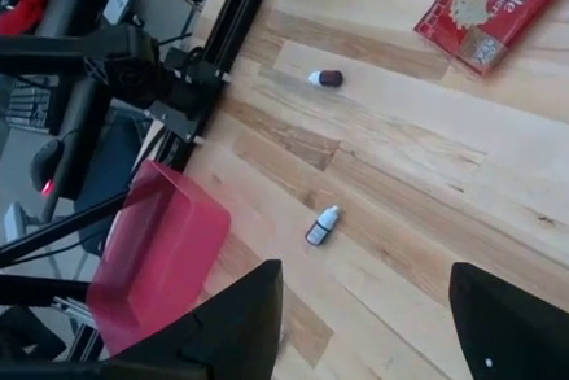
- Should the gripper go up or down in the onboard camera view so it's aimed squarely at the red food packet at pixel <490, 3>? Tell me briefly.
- Up in the wrist-cam view.
